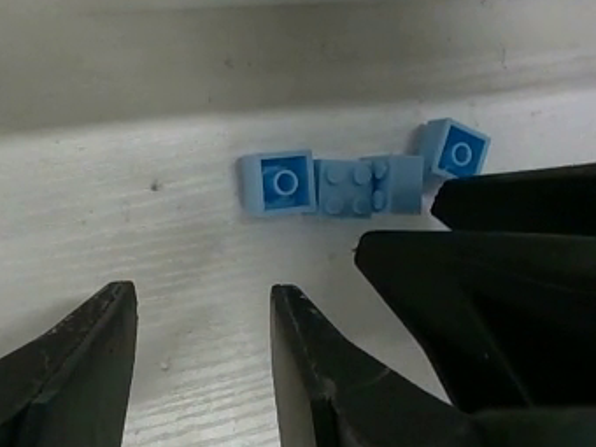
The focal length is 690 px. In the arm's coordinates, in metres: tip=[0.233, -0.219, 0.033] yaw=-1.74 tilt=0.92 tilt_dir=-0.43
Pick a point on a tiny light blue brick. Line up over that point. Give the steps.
Tiny light blue brick: at (454, 149)
Spot straight below the gripper: (179, 287)
Error right in the image ≈ 0.078 m
Error up in the image ≈ 0.037 m
Image right, in the arm's axes = (cos(yaw), sin(yaw)) = (cos(-1.74), sin(-1.74)) = (-0.168, -0.986)
Image up, in the arm's axes = (-sin(yaw), cos(yaw)) = (0.986, -0.168)
Move = error right × image right + error up × image up = 0.078 × (-0.168, -0.986) + 0.037 × (0.986, -0.168) = (0.023, -0.083) m
Target = tip + move = (0.233, -0.219) + (0.023, -0.083) = (0.256, -0.302) m
Length of the move = √(0.023² + (-0.083)²) = 0.086 m
Lined up already (within 0.02 m)? 0.086 ≥ 0.02, so no
